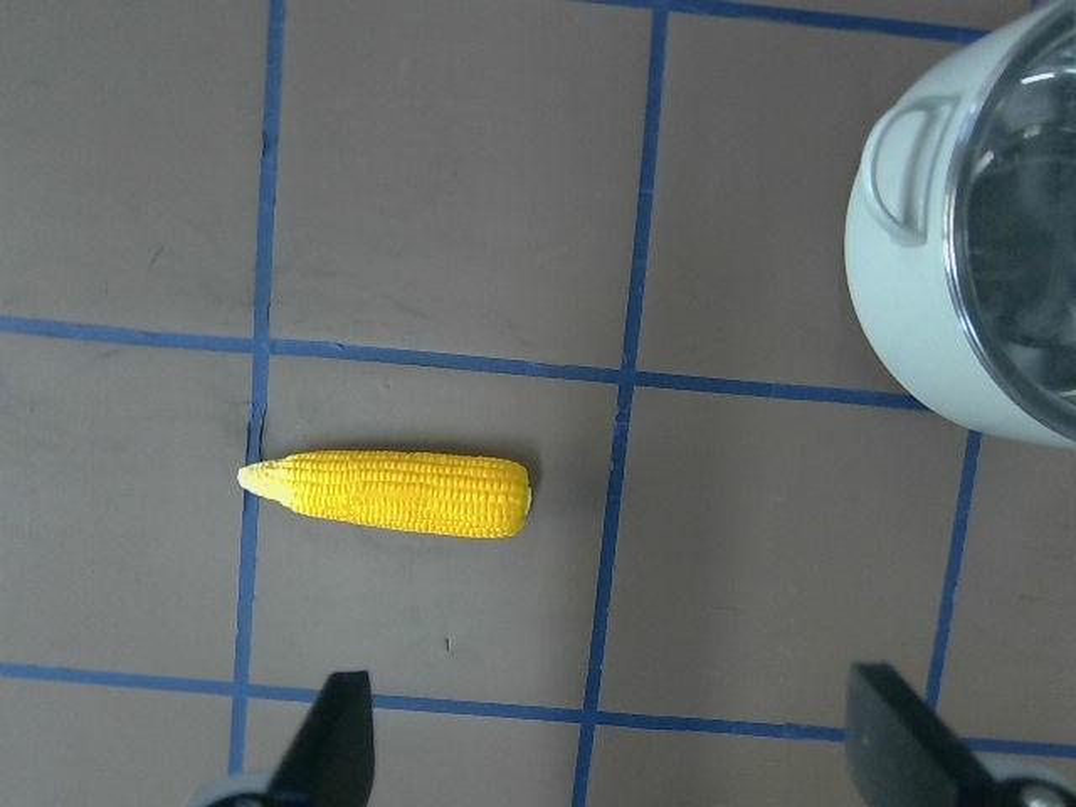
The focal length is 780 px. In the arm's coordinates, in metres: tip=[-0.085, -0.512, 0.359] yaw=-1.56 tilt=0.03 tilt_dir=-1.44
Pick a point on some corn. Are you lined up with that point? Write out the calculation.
Corn: at (443, 495)
Going straight down, the gripper lands at: (547, 436)
Error right in the image ≈ -0.065 m
Error up in the image ≈ -0.028 m
Image right, in the arm's axes = (cos(yaw), sin(yaw)) = (cos(-1.56), sin(-1.56)) = (0.011, -1.000)
Image up, in the arm's axes = (-sin(yaw), cos(yaw)) = (1.000, 0.011)
Move = error right × image right + error up × image up = -0.065 × (0.011, -1.000) + (-0.028) × (1.000, 0.011) = (-0.029, 0.065) m
Goal = tip + move = (-0.085, -0.512) + (-0.029, 0.065) = (-0.114, -0.447) m
Distance to move = √((-0.029)² + 0.065²) = 0.071 m
Lined up (within 0.02 m)? 0.071 ≥ 0.02, so no
